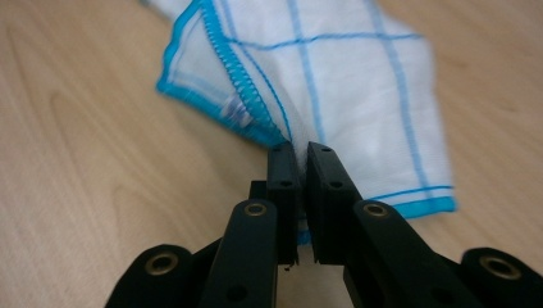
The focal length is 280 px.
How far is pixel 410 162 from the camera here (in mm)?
138

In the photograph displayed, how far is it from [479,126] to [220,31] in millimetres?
165

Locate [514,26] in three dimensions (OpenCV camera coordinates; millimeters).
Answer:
(197, -104, 224)

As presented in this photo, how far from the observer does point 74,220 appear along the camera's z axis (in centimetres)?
11.2

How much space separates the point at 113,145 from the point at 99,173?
0.01 meters

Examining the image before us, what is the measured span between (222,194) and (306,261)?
48 millimetres

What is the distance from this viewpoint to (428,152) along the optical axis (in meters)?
0.14

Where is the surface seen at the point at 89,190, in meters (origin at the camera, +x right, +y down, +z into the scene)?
(-0.077, 0.015, 0.117)

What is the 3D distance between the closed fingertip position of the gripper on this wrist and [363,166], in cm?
3.9

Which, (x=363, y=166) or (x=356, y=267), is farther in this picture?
(x=363, y=166)

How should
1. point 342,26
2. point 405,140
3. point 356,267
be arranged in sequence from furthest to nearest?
point 342,26 > point 405,140 > point 356,267

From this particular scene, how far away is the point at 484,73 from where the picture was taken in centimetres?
19.4

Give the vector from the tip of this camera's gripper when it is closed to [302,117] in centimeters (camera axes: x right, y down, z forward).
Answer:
(0.7, -2.6, 2.1)

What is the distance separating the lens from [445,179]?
13.8cm

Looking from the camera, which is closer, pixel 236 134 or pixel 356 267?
pixel 356 267

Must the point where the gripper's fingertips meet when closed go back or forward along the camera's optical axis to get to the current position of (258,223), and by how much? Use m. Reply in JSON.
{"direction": "back", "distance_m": 0.046}

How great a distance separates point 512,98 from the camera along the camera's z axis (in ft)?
0.62

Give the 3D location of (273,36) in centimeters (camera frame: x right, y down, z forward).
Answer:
(0.2, -6.3, 14.7)

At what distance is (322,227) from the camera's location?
7.8 centimetres

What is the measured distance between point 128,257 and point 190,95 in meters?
0.08

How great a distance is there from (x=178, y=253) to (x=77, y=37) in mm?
147

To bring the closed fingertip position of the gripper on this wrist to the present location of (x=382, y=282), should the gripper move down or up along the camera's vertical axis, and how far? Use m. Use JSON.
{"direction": "down", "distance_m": 0.017}

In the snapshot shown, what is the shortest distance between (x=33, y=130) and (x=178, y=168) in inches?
2.61

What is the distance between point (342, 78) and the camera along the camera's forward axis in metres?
0.15

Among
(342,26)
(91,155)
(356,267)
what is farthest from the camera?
(342,26)

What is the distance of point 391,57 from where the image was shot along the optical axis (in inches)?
6.51

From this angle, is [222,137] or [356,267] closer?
[356,267]
